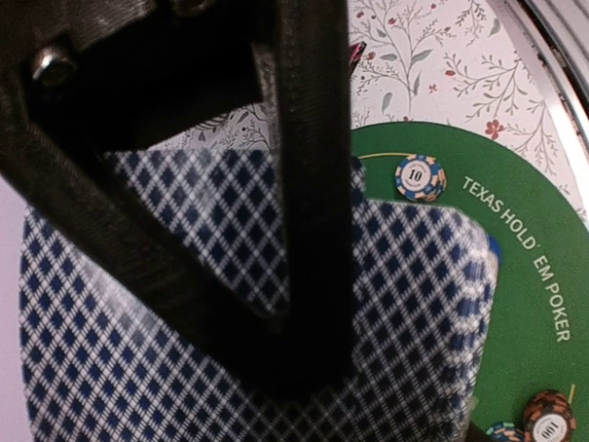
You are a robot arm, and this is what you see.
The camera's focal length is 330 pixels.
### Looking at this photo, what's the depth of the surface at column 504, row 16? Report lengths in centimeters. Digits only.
25.4

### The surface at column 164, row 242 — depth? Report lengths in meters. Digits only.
0.044

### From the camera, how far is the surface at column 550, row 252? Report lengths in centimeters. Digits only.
21.0

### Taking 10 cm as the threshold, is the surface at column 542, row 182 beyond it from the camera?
yes

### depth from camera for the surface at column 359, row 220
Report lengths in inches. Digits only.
2.0

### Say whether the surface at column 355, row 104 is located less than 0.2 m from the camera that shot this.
no

